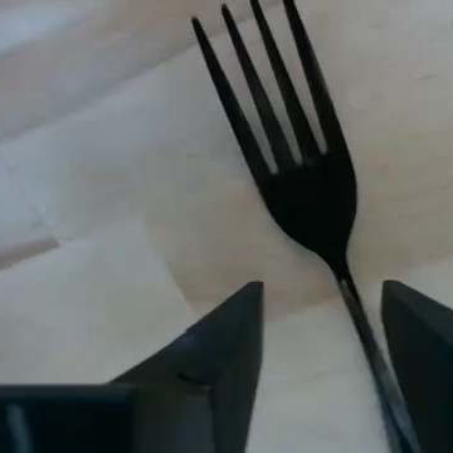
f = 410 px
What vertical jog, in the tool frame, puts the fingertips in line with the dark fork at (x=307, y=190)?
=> The gripper should go 0.029 m up.
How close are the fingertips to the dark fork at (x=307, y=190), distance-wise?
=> About 0.030 m straight-line.
